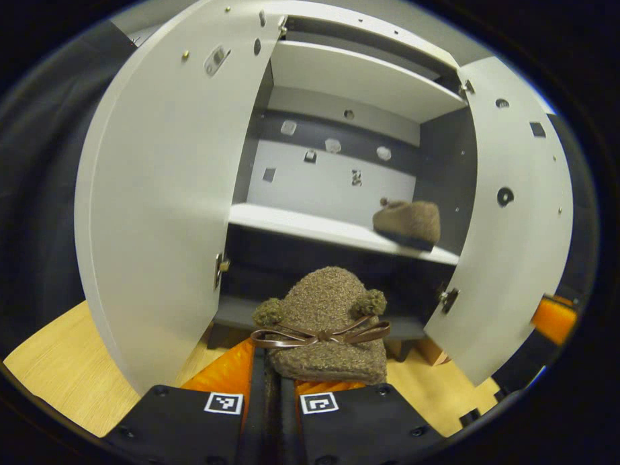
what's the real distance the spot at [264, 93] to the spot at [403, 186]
522 mm
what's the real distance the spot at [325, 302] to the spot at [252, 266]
534 mm
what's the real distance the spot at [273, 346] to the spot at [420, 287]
556 mm
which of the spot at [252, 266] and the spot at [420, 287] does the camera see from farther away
The spot at [252, 266]
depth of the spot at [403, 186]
653 mm
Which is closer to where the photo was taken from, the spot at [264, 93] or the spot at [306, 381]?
The spot at [306, 381]
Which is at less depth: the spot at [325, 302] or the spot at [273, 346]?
The spot at [273, 346]
